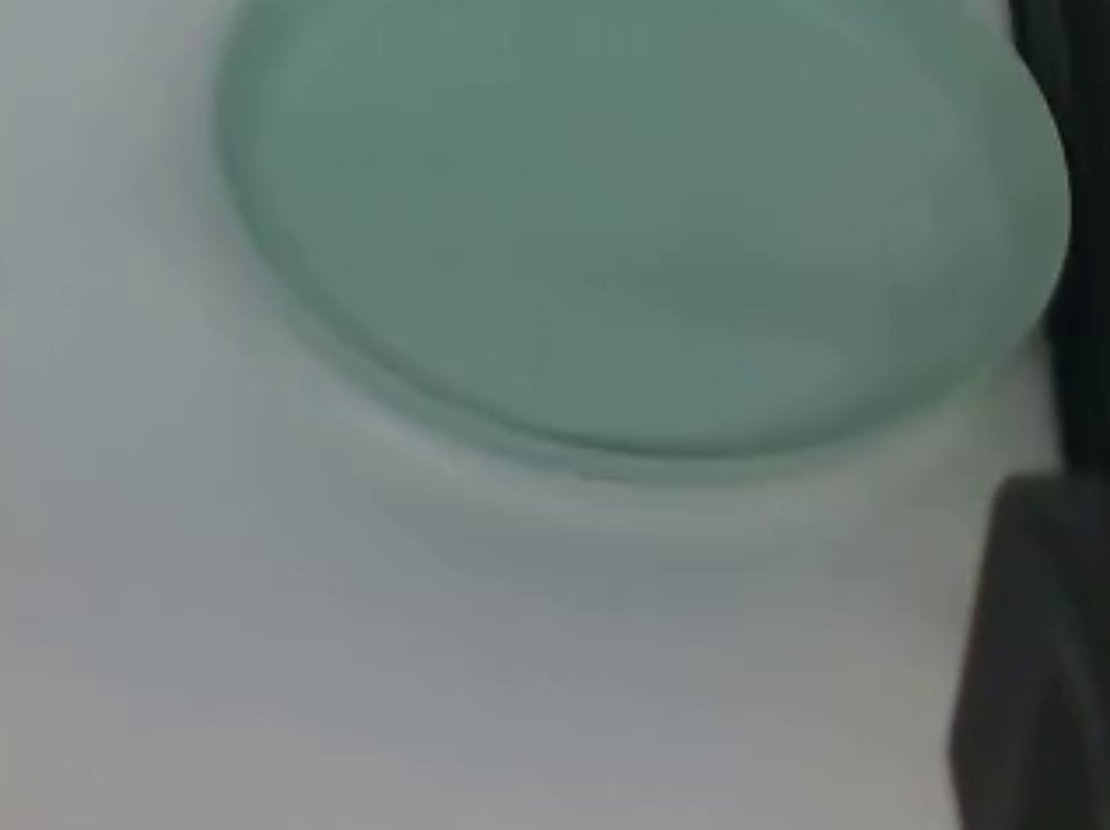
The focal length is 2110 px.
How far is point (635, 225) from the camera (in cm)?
47.4
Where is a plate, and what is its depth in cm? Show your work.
Location: (635, 155)
Edge pixels: (220, 87), (1066, 228)
Size in pixels = sqrt((1066 - 220)^2 + (228 - 87)^2) = 858 px
Actual size ≈ 19.1 cm
Distance = focal length * actual size / size in pixels = 2110 * 19.1 / 858 = 47.0 cm
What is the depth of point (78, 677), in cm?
38.9
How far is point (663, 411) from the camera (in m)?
0.44
